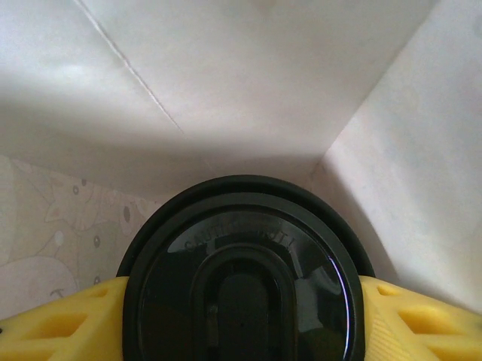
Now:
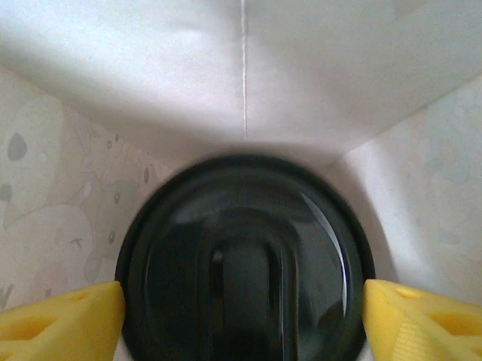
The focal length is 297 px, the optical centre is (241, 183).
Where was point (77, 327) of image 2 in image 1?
on the gripper
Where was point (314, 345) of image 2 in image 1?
out of view
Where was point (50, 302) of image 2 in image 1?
on the gripper
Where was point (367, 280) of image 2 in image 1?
on the gripper
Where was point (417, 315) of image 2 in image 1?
on the gripper
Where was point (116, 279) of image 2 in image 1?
on the gripper
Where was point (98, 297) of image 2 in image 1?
on the gripper
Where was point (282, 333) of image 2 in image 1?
out of view
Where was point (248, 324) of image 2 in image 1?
out of view
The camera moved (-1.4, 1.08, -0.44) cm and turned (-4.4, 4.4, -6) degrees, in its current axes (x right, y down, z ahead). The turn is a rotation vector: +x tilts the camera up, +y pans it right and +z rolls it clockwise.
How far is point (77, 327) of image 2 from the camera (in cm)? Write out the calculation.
Same point in image 1: it moves with the camera, so can't triangulate
Depth by eye: about 6.9 cm
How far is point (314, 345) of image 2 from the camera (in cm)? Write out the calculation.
Same point in image 1: out of view, so can't triangulate
Depth by eye: about 9.2 cm
